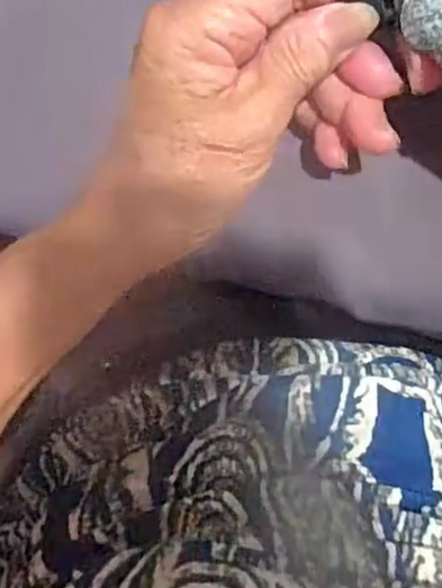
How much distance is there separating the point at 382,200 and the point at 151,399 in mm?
137

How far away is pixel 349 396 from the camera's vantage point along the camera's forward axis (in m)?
0.305

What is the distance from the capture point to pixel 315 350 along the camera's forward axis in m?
0.314

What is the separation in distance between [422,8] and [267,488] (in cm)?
18.3

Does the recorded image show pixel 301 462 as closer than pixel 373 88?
No

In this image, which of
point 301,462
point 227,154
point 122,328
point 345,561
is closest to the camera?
point 227,154

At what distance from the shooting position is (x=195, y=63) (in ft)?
0.705

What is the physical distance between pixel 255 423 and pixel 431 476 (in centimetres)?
7.2

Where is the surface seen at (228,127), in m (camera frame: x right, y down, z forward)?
(0.003, -0.053, 0.217)

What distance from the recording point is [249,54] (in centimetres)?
22.7

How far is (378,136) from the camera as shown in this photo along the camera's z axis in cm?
23.6

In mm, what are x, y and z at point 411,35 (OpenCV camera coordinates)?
(62, -84, 218)

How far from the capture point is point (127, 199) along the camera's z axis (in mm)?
226

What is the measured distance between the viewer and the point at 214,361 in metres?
0.320

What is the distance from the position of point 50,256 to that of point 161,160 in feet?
0.171

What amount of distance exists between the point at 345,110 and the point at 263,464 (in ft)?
0.463

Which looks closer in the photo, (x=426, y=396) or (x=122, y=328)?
(x=426, y=396)

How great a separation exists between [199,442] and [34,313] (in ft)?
0.311

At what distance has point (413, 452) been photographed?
29.0 cm

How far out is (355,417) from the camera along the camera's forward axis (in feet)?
0.976

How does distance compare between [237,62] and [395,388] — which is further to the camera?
[395,388]

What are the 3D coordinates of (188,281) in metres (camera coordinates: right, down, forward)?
(-0.016, -0.008, 0.360)

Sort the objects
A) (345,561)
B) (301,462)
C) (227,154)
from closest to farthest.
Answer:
(227,154)
(345,561)
(301,462)
